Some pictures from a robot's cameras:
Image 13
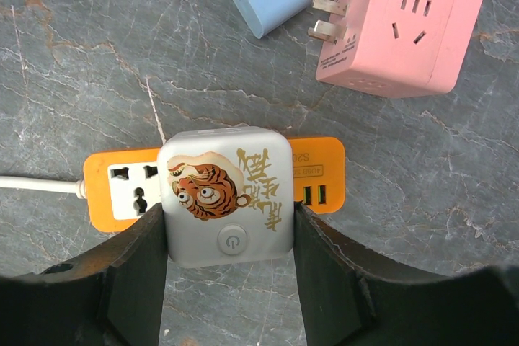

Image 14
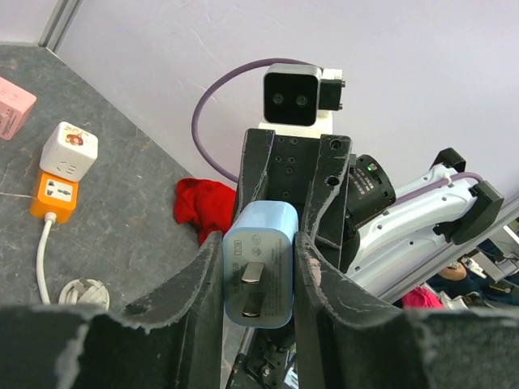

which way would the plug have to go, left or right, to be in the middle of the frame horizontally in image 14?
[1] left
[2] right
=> 2
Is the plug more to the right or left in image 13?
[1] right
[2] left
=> 1
